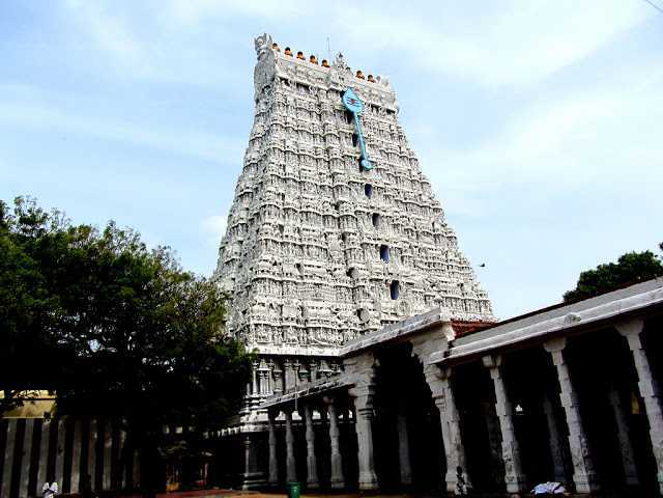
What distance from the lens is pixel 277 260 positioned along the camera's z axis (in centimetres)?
4797

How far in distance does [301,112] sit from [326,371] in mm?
26611

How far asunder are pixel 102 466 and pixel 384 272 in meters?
27.9

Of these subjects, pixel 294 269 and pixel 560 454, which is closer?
pixel 560 454

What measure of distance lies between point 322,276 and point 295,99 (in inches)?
769

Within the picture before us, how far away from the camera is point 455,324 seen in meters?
22.5

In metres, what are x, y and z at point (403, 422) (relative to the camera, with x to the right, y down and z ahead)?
(3.62, 8.72, 29.12)

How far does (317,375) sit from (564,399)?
28.9 metres

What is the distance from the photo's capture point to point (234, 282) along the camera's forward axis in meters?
51.0

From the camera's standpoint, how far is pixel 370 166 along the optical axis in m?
58.6

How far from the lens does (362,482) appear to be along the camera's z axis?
2523 cm

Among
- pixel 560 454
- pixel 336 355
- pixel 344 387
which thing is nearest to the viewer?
pixel 560 454

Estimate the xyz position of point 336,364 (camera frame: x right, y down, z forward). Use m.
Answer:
(0.38, 9.33, 46.81)

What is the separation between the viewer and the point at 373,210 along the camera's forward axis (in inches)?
2226

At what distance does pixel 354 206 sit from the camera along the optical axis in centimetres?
5497

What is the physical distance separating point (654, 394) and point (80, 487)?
33068 millimetres

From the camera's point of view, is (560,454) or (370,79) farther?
(370,79)

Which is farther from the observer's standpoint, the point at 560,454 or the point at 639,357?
the point at 560,454

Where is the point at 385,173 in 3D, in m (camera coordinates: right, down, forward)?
(5.64, -7.78, 60.06)

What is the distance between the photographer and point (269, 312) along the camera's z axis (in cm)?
4522

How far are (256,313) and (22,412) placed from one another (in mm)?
16979

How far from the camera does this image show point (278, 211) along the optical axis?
50562 mm

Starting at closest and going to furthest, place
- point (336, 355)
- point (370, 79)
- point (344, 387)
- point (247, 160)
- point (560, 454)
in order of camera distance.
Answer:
point (560, 454) → point (344, 387) → point (336, 355) → point (247, 160) → point (370, 79)
